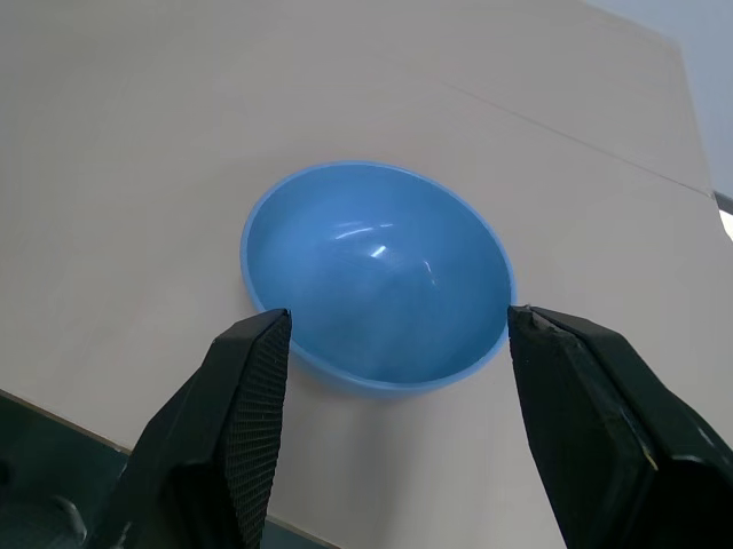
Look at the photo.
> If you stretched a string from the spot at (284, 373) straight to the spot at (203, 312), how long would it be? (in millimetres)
They're about 149 mm apart.
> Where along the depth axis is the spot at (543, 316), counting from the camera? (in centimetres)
The depth is 8.9 cm.
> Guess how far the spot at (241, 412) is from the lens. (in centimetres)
Approximately 6.6 cm.
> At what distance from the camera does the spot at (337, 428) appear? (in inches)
It's 8.2 in away.
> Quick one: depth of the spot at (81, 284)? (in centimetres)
About 22.6 cm.
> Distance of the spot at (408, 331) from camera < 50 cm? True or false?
True
